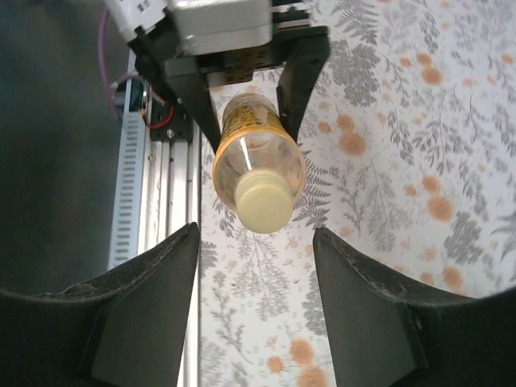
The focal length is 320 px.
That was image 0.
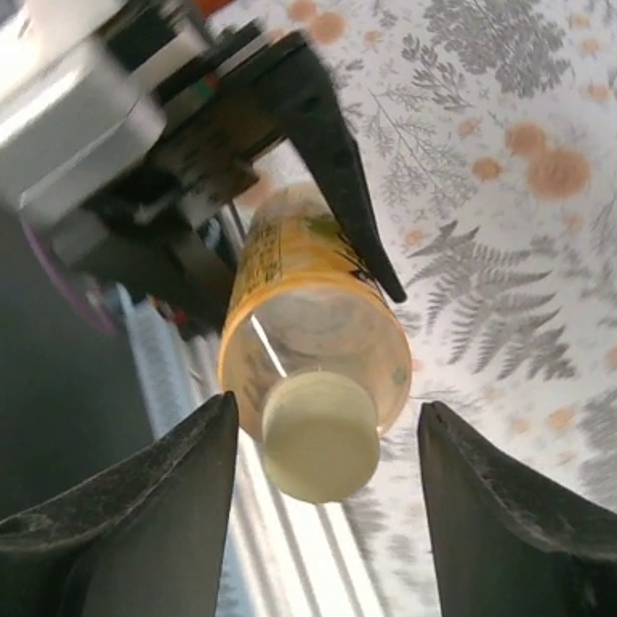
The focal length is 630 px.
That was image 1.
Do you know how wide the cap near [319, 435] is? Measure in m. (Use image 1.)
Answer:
Maybe 0.03 meters.
